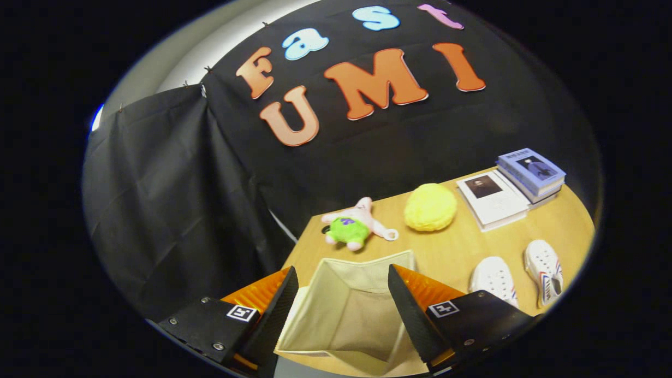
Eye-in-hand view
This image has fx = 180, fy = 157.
Operator: Check which of point (387, 192) and point (308, 299) is farther from the camera. Reply in plain English.
Robot: In terms of distance to the camera, between point (387, 192) and point (308, 299) the larger belongs to point (387, 192).
Operator: For this image, determine the depth of point (481, 255). Reply in plain English.
Robot: As far as I can tell, point (481, 255) is 11.3 inches from the camera.
Operator: Tell me: point (432, 155) or point (249, 111), which is nearer the camera? Reply in plain English.
Robot: In this photo, of point (432, 155) and point (249, 111), the one closer to the camera is point (432, 155).
Operator: the depth at point (380, 195)? Reply in plain English.
Robot: The scene depth at point (380, 195) is 33.4 inches.
Operator: What depth would a depth sensor at the camera report for point (269, 238)? Reply in plain English.
Robot: The camera is separated from point (269, 238) by 38.8 inches.
Operator: How far off is point (308, 299) from point (432, 155)? Reply in plain English.
Robot: Between point (432, 155) and point (308, 299), the distance is 29.0 inches.
